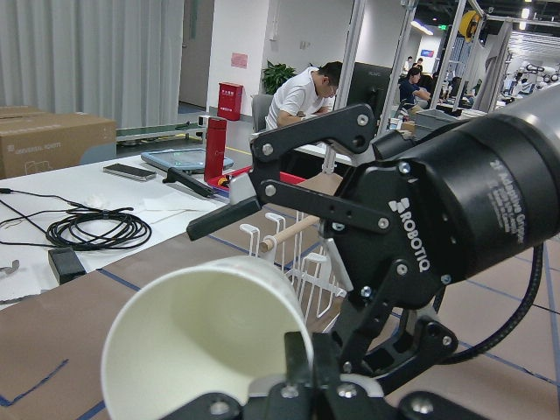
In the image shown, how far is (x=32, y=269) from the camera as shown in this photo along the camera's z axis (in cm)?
80.0

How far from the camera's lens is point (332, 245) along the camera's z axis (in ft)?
0.651

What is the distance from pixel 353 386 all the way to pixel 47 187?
50.39 inches

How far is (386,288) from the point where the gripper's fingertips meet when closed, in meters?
0.058

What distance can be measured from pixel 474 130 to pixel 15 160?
9.809 feet

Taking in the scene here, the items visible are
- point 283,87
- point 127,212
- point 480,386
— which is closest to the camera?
point 480,386

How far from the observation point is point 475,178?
0.185 meters

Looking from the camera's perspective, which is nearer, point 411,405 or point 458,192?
point 411,405

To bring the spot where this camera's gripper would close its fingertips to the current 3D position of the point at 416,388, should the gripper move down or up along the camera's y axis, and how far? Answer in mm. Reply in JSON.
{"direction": "down", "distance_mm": 185}

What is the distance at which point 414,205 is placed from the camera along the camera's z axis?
0.200m

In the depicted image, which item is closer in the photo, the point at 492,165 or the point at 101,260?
the point at 492,165

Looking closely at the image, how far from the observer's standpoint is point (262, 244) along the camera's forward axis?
0.496 meters

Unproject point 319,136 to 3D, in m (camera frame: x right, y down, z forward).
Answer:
(0.018, -0.035, 0.191)

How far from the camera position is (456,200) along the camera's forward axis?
0.600 feet

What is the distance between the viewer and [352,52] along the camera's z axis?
1301 millimetres

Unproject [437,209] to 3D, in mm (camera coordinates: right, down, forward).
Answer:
(74, -1, 192)

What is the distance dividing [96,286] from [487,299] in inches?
28.58

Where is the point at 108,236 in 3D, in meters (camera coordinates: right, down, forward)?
(-0.411, 0.059, 0.963)

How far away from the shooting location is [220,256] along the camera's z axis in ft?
2.646

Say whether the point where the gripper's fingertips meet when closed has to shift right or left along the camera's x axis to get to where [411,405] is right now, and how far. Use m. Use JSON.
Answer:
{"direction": "right", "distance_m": 0.021}

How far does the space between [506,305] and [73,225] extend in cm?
97.8

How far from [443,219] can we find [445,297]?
66.9 cm

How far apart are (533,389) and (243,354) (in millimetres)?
566

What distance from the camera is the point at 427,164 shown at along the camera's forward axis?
192 mm

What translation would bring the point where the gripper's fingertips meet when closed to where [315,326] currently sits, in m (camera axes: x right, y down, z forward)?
(0.040, 0.125, 0.483)

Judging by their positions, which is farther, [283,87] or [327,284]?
[283,87]

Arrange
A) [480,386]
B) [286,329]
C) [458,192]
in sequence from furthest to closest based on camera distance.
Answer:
1. [480,386]
2. [286,329]
3. [458,192]
